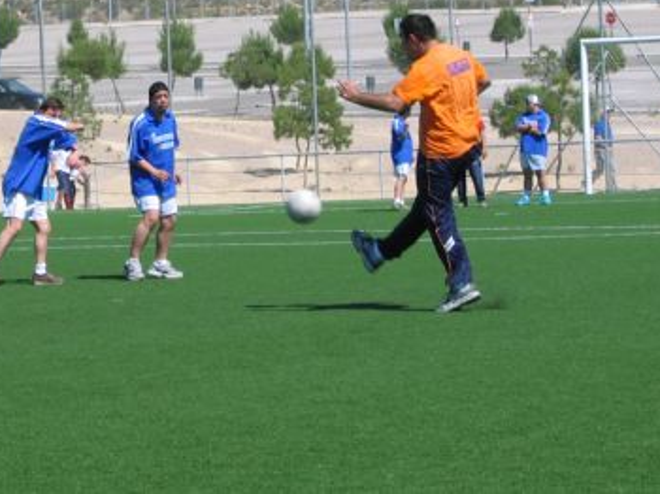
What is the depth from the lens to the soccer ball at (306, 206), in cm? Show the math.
Opposite edges: (285, 206), (322, 206)
Physical size across the view ≈ 27.0 cm
Apparent size = 322 − 285 = 37 px
Focal length ≈ 2180 px
Distance from the camera = focal length × physical size ÷ apparent size = 2180 × 27.0 ÷ 37 = 1590.8 cm
